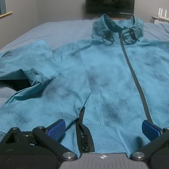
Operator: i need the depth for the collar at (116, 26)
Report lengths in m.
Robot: Roughly 0.567 meters.
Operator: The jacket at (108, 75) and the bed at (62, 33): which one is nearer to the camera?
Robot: The jacket, I think.
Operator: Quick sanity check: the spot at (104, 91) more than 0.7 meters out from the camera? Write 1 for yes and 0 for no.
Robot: 0
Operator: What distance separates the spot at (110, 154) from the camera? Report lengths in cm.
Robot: 5.7 centimeters or so.
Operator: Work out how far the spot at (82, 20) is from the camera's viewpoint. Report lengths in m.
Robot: 1.044 meters or so.
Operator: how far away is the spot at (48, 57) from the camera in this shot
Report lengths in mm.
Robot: Estimated at 403 millimeters.
